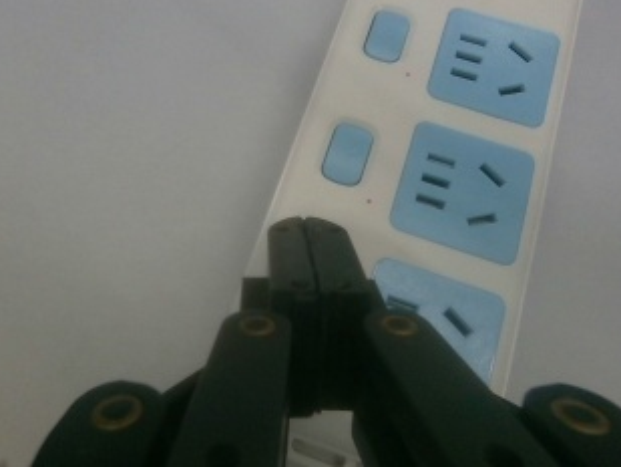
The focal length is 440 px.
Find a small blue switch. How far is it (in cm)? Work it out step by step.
Location: (352, 139)
Opposite edges: (330, 148), (366, 160)
Apparent size = sqrt((366 - 330)**2 + (160 - 148)**2) = 38 px
Real size ~ 1.1 cm
Distance = focal length * real size / apparent size = 440 * 1.1 / 38 = 12.7 cm
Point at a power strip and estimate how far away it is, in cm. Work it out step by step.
Location: (417, 166)
Opposite edges: (297, 140), (545, 190)
Apparent size = sqrt((545 - 297)**2 + (190 - 140)**2) = 253 px
Real size ~ 7.0 cm
Distance = focal length * real size / apparent size = 440 * 7.0 / 253 = 12.2 cm
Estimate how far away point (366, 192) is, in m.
0.120
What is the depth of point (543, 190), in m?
0.119
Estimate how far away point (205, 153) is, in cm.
15.5
